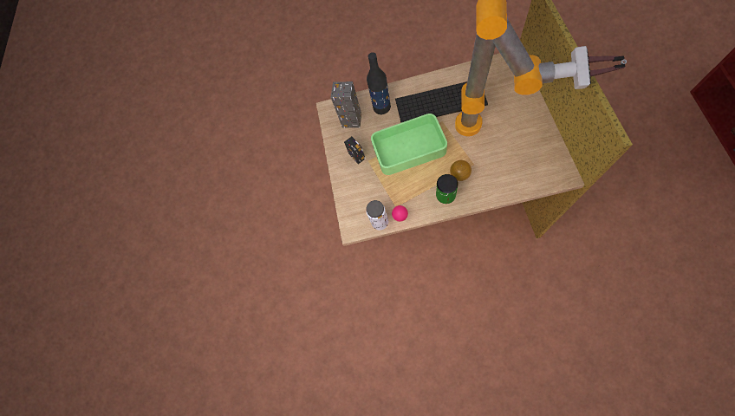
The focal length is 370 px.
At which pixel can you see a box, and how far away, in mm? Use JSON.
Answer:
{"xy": [346, 104], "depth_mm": 1427}

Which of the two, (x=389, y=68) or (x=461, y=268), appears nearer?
(x=461, y=268)

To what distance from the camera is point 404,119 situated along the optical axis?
5.040ft

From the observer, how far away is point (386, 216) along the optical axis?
1.32 meters

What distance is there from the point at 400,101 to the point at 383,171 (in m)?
0.33

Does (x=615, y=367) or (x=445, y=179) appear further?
(x=615, y=367)

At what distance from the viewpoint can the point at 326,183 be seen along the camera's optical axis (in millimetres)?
2258

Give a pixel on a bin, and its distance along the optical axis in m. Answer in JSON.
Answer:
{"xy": [409, 144], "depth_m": 1.504}

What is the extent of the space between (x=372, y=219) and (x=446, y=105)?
607 mm

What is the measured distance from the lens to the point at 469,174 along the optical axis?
1.37 metres

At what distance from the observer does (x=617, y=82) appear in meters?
2.20

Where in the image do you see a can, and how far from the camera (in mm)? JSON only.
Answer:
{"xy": [446, 188], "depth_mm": 1301}

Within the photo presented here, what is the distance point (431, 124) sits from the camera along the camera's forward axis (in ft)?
4.99

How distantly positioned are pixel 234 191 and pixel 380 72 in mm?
1359

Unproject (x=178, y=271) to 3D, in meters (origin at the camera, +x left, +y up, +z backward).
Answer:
(1.117, -0.376, -2.198)

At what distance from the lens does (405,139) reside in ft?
4.97

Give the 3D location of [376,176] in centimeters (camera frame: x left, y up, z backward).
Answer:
(-3.6, 12.6, -148.2)

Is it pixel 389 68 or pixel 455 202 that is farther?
pixel 389 68

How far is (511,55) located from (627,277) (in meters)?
1.39

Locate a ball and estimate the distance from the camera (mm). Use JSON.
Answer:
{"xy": [400, 213], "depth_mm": 1349}

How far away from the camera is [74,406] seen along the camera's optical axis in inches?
79.02
